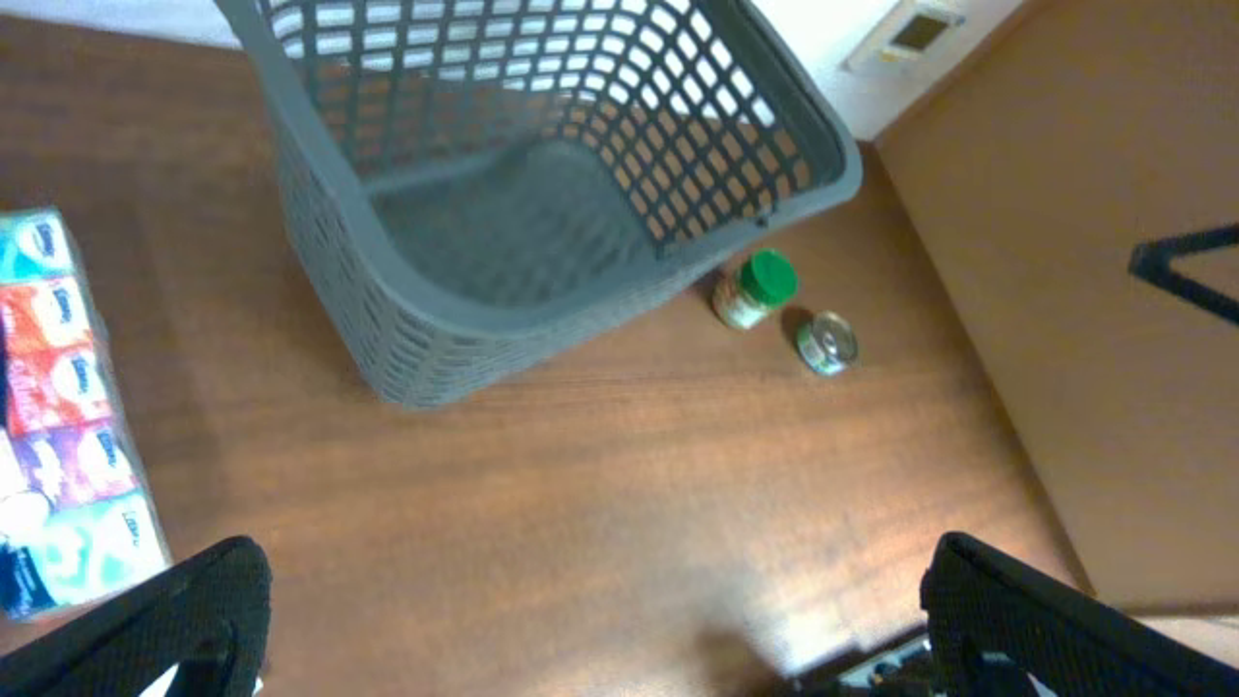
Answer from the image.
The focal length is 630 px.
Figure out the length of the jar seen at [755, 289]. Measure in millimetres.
104 millimeters
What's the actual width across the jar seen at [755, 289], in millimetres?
63 millimeters
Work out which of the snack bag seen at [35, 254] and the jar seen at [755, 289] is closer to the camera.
the snack bag
